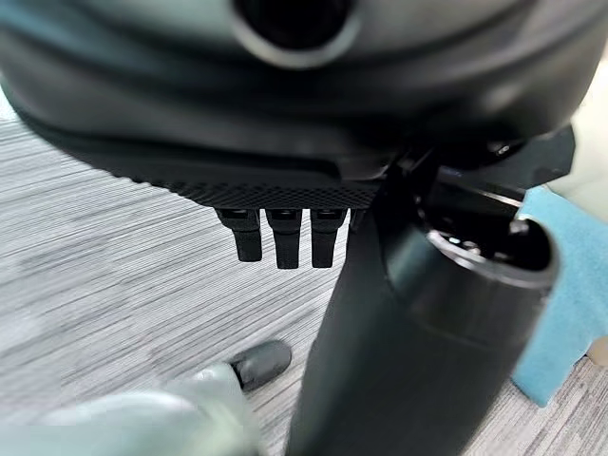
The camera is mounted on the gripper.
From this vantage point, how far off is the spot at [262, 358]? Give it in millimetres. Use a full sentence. The estimated depth of the spot at [262, 358] from the camera is 562 millimetres.
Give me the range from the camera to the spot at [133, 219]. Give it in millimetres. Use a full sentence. From the lens, the spot at [133, 219] is about 604 millimetres away.
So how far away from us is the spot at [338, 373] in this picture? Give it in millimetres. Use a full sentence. Measured from the camera, the spot at [338, 373] is 80 millimetres away.
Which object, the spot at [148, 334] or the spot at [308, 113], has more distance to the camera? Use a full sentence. Of the spot at [148, 334] and the spot at [308, 113], the one with the larger depth is the spot at [148, 334].
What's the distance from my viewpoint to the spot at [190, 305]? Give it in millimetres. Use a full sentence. Measured from the camera, the spot at [190, 305] is 577 millimetres away.
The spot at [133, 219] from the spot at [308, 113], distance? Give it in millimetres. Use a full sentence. A straight line from the spot at [133, 219] to the spot at [308, 113] would be 671 millimetres long.
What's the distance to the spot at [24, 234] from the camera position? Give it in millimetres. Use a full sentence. The estimated depth of the spot at [24, 234] from the camera is 554 millimetres.
